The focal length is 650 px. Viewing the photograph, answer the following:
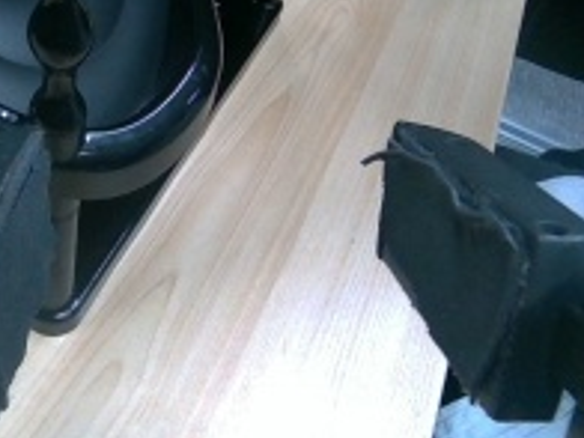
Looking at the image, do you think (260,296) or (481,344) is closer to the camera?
(481,344)

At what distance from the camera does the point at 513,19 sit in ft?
1.646

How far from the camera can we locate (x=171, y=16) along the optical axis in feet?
0.749

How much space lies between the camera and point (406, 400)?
0.292m

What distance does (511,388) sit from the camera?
8.8cm

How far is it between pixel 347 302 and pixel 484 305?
0.224 meters

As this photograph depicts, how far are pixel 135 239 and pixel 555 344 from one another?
9.12 inches

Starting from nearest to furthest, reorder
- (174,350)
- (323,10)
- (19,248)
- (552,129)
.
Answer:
(19,248) < (174,350) < (323,10) < (552,129)

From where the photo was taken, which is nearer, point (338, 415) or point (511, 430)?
point (338, 415)

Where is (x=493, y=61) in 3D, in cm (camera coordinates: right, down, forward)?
(13.2, -10.7, 46.2)

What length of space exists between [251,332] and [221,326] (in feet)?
0.043

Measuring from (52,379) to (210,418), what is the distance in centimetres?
6.4

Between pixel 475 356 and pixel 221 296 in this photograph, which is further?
pixel 221 296

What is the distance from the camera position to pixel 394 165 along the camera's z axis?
0.112 m

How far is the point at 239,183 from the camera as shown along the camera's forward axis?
332 mm

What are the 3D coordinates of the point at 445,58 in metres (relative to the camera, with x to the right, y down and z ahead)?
(0.099, -0.107, 0.449)

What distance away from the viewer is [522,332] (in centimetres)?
8.5

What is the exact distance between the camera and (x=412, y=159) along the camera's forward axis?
105 millimetres

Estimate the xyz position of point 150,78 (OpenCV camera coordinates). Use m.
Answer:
(-0.047, -0.047, 0.209)

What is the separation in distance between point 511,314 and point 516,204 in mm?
14

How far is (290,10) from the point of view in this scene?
16.95 inches

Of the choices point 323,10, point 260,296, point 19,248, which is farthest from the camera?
point 323,10
